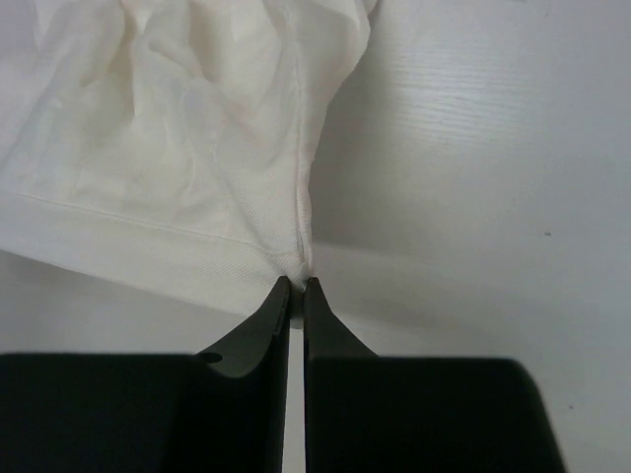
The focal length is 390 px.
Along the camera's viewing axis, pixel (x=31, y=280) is 0.454m out.
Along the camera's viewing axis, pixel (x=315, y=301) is 0.115m out.
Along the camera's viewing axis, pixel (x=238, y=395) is 0.045m out.
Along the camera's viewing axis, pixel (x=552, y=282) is 0.294m out.
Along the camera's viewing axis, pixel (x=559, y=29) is 0.272m out.
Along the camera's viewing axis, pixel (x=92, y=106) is 0.316m out.
